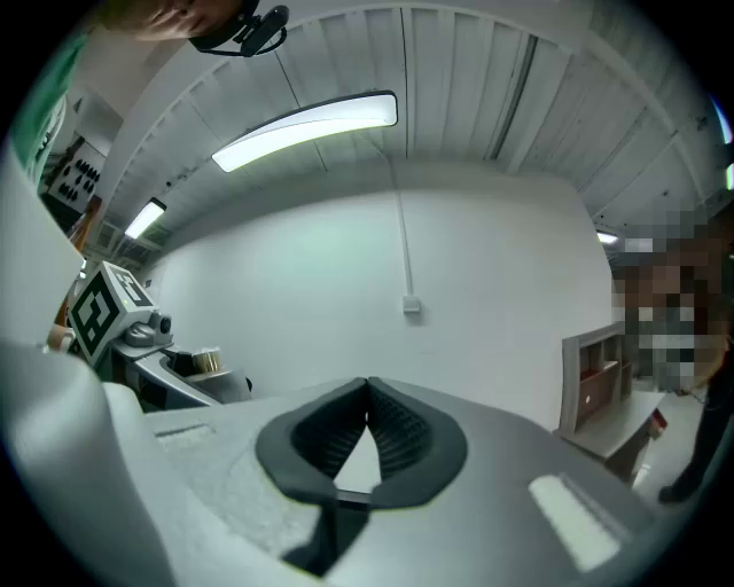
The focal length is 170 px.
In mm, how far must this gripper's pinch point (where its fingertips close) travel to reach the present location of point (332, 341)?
907

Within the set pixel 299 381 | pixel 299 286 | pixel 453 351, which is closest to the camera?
pixel 453 351

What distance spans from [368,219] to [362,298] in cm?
55.6

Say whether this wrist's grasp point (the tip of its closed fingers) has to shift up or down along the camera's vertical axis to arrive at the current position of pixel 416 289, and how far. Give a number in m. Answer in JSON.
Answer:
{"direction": "up", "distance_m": 0.069}

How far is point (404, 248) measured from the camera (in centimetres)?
104.1

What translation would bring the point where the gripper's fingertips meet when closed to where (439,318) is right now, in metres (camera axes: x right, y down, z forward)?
(0.400, 0.089, 0.799)

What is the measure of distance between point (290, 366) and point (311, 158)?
5.392 feet

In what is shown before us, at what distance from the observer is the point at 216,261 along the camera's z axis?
1.297 metres

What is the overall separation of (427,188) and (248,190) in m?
1.760

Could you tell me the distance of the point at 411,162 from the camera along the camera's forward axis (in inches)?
49.07

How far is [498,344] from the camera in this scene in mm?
817

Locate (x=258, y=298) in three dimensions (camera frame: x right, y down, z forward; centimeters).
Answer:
(-78.2, 4.5, 111.6)

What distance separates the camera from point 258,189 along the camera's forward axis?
1.458 meters

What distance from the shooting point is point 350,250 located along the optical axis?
109.2cm

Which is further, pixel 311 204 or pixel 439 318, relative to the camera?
pixel 311 204

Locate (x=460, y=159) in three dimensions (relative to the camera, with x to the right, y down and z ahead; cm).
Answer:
(81.4, -117.2, 120.3)

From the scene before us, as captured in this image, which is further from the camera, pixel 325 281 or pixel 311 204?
pixel 311 204

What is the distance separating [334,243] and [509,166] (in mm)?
1620

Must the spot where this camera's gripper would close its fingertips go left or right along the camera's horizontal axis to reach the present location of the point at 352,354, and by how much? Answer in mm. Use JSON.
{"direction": "left", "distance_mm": 79}

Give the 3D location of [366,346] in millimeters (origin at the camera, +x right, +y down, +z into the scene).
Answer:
(-10, 299, 924)

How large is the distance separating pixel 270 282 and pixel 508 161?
2.168 meters

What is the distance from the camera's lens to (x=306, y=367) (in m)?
0.942

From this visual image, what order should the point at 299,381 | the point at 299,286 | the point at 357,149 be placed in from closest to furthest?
the point at 299,381 → the point at 299,286 → the point at 357,149

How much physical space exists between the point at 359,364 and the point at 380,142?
64.14 inches

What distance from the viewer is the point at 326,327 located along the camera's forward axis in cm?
98.7

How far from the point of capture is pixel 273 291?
1106mm

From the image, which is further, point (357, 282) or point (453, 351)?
point (357, 282)
